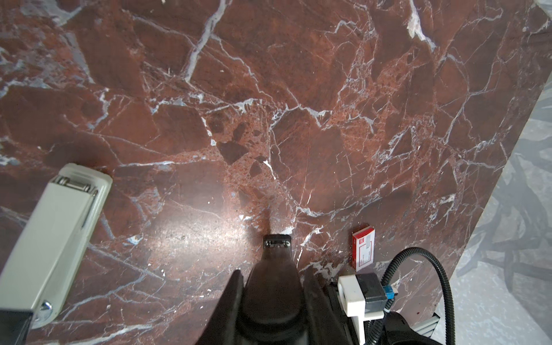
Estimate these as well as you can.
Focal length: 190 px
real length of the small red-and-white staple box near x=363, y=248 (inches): 2.9
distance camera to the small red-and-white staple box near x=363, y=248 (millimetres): 328
